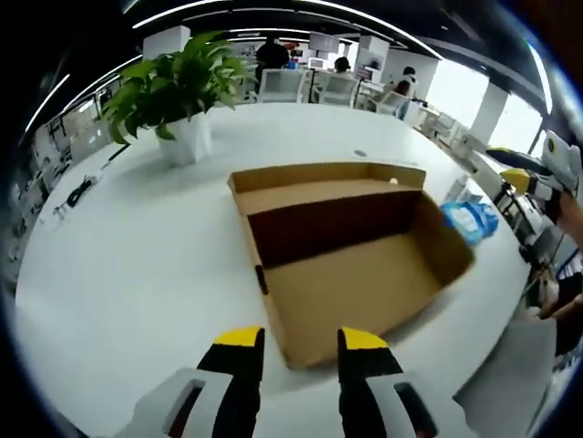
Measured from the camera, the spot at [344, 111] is 81.4 centimeters away.
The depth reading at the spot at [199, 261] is 25.2 centimeters.
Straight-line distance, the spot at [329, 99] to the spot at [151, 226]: 261.2 centimeters.
